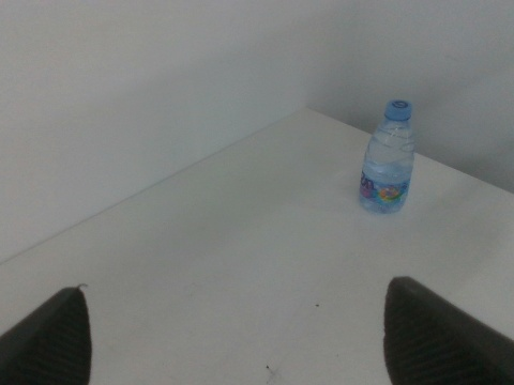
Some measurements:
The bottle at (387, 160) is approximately 0.064 m in width.
